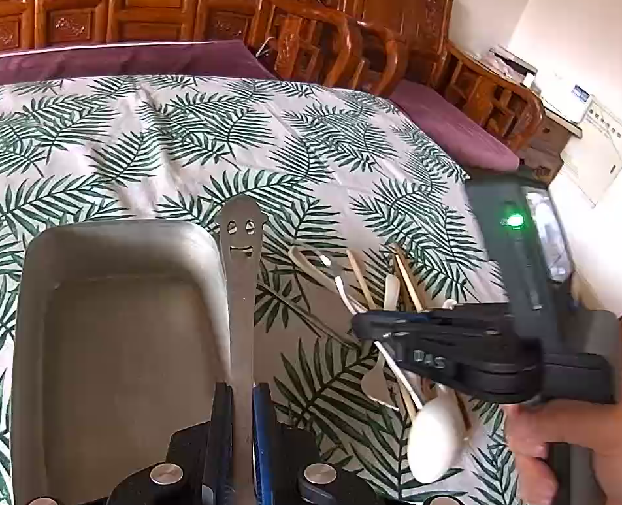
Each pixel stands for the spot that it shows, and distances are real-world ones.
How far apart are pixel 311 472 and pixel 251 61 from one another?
3.662ft

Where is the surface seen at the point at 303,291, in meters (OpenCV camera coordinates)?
(-0.006, 0.030, 0.317)

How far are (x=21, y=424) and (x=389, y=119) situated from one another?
69.7 centimetres

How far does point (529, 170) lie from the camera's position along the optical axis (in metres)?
1.52

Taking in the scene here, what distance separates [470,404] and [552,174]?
1.74m

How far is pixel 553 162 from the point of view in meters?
1.57

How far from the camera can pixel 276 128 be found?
1.682ft

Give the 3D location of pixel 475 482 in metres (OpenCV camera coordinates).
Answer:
(0.128, 0.160, 0.241)

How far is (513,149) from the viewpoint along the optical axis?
4.125 feet

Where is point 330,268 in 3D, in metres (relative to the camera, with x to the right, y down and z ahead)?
(0.017, 0.013, 0.348)

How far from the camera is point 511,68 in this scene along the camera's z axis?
1543 millimetres

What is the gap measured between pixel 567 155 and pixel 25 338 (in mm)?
2008

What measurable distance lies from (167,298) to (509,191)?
220 mm

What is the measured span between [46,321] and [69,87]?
0.41m

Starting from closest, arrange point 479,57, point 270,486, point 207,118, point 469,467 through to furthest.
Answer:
point 270,486, point 469,467, point 207,118, point 479,57

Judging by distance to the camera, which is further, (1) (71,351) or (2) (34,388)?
(1) (71,351)

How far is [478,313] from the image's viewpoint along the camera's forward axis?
23.0cm

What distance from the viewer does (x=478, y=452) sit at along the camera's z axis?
0.857 ft

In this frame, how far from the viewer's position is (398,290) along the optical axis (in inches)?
13.61

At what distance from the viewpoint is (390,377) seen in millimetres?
285

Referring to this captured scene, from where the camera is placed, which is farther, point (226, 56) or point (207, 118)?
point (226, 56)

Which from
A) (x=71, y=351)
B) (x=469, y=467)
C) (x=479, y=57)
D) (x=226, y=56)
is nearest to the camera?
(x=71, y=351)

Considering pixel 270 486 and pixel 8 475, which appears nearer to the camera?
pixel 270 486
